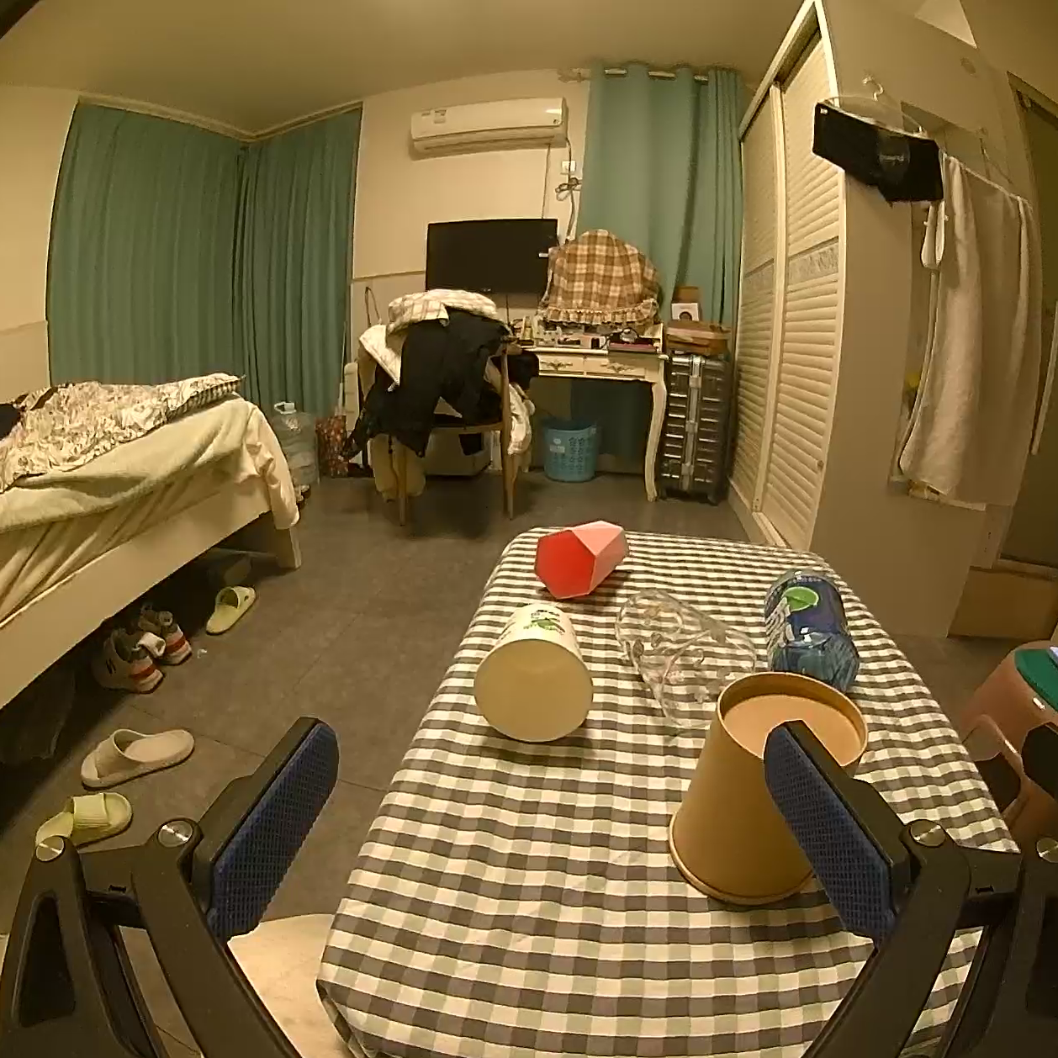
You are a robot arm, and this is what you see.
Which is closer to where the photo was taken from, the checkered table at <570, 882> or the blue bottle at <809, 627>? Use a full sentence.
The checkered table at <570, 882> and the blue bottle at <809, 627> differ in depth, and the closer of them is the checkered table.
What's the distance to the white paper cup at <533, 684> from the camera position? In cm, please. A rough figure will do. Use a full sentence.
The camera is separated from the white paper cup at <533, 684> by 30 centimetres.
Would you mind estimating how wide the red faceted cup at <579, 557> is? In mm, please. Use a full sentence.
In reality, the red faceted cup at <579, 557> is 61 millimetres wide.
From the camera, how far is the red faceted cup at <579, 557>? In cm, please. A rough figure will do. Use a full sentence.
The red faceted cup at <579, 557> sits 46 centimetres from the camera.
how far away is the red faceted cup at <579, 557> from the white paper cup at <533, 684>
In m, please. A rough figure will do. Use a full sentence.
Measured in 3D, the distance from the white paper cup at <533, 684> to the red faceted cup at <579, 557> is 0.19 metres.
